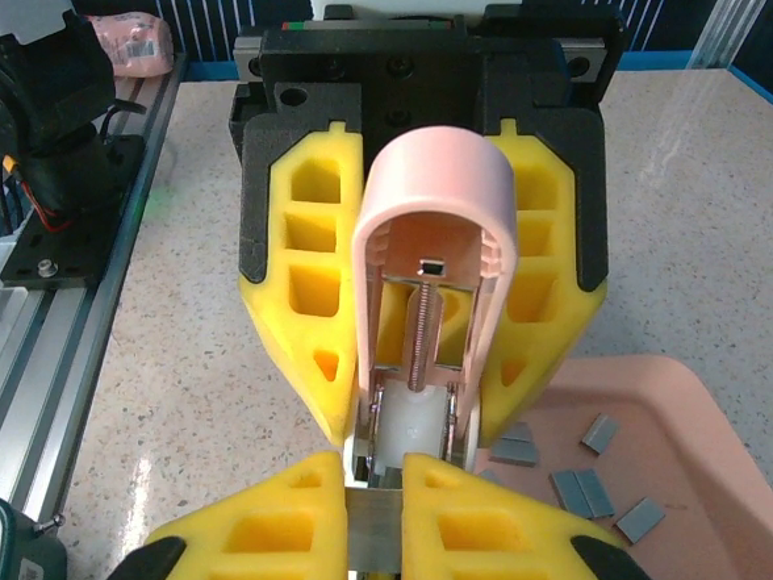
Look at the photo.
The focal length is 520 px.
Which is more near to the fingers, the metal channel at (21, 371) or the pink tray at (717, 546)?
pink tray
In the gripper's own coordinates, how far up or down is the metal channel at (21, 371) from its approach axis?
down: 0.121 m
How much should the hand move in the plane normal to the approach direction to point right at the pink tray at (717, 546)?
right: 0.182 m / down: 0.166 m
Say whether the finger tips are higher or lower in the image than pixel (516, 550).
higher
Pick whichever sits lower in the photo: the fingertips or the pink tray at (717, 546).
the pink tray at (717, 546)
